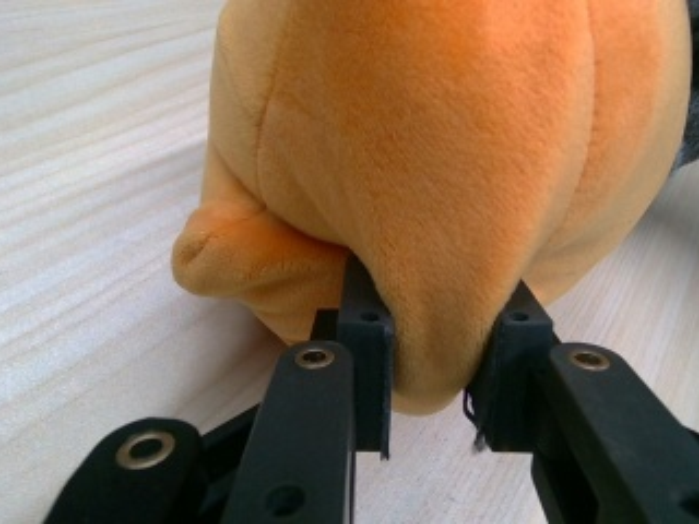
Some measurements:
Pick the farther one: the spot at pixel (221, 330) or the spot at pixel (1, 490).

the spot at pixel (221, 330)

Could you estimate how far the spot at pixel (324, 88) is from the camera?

7.4 centimetres

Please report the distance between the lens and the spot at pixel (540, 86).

6.5 centimetres

